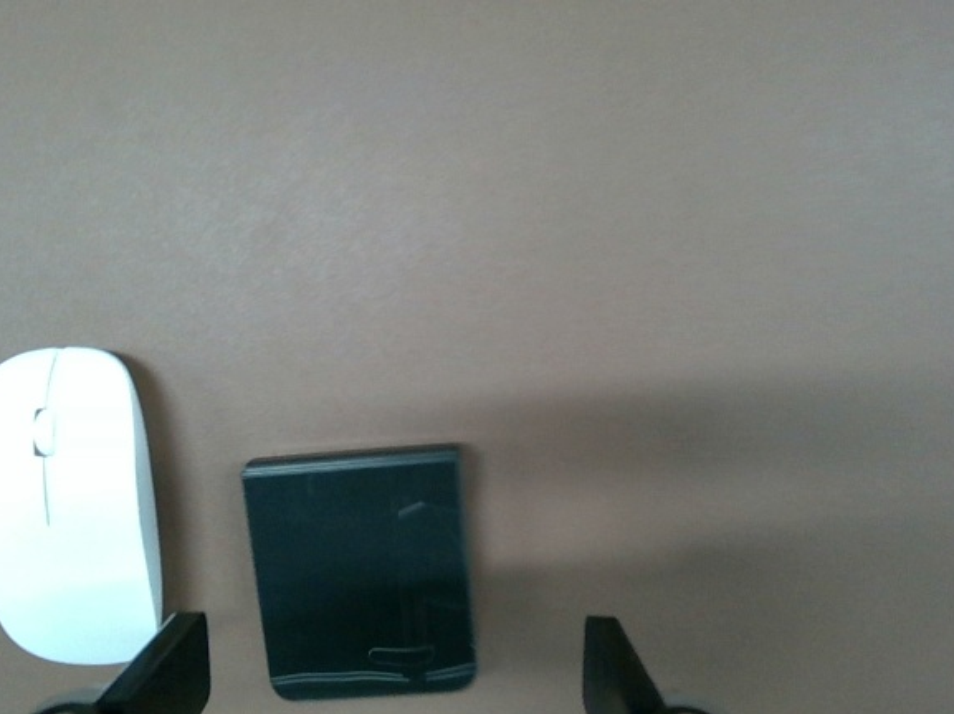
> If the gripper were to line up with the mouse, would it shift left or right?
Left for the mouse.
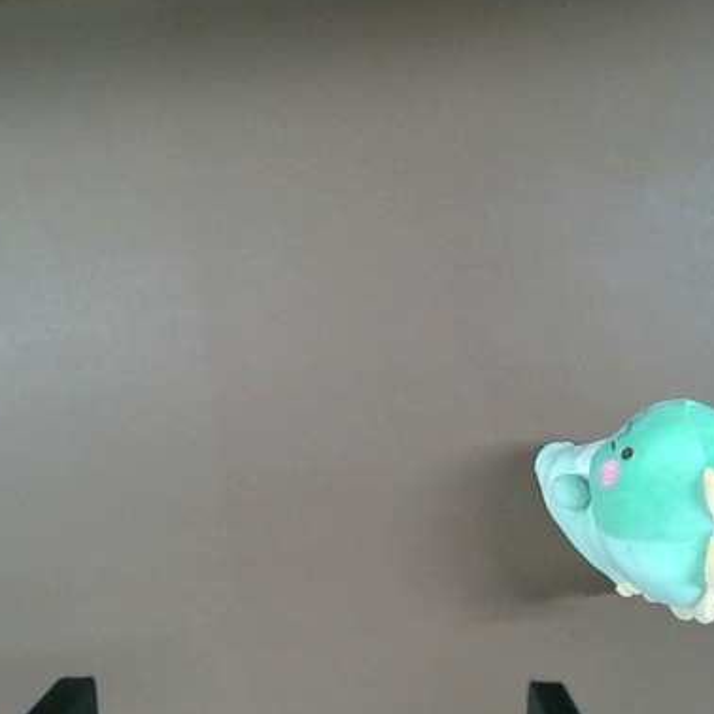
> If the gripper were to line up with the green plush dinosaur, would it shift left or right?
Right for the green plush dinosaur.
